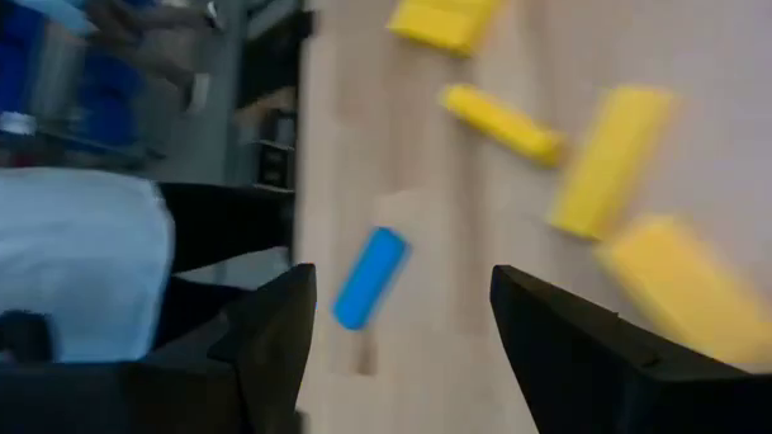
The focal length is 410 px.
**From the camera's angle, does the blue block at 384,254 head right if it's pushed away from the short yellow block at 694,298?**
no

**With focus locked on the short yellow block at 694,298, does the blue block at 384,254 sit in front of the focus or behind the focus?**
behind the focus

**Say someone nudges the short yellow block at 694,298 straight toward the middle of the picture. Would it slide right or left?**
left

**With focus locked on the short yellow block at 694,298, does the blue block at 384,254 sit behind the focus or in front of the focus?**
behind the focus

